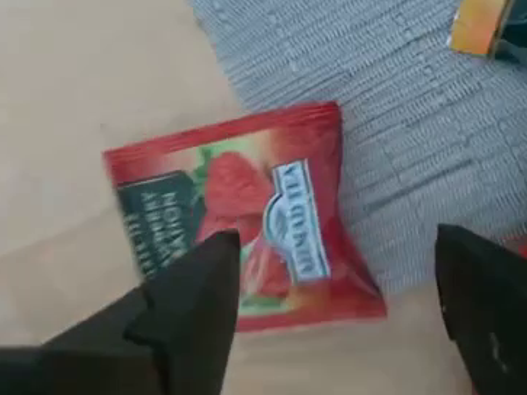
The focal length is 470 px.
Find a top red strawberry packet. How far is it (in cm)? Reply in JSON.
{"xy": [243, 174], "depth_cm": 14.3}
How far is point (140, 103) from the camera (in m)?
0.154
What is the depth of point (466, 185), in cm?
14.0
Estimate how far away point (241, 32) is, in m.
0.147
